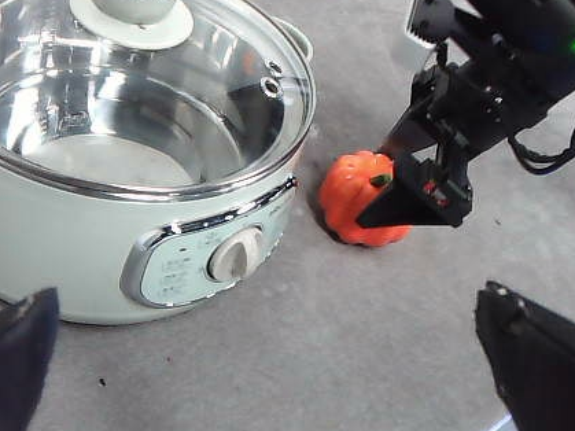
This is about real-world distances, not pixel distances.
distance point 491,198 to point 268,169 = 13.4 inches
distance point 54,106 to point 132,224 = 7.9 inches
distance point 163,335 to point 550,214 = 16.2 inches
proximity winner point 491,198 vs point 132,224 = point 132,224
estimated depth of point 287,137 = 14.9 inches
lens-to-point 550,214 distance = 24.7 inches
